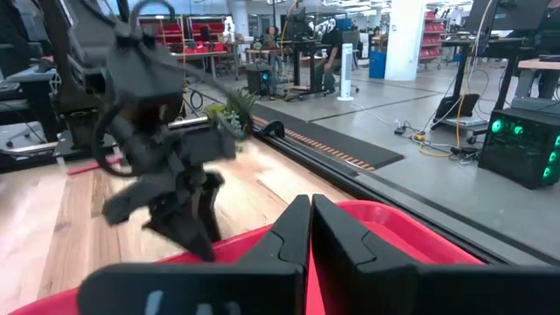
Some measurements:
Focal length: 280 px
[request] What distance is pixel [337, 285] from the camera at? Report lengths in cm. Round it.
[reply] 7 centimetres
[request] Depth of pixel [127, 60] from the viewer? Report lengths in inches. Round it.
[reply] 10 inches
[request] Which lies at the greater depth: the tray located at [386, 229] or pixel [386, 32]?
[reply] Pixel [386, 32]
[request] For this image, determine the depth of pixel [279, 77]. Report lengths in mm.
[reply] 5725 millimetres
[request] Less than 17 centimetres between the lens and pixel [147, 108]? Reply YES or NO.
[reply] NO
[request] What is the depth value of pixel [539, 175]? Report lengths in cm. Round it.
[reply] 236 centimetres
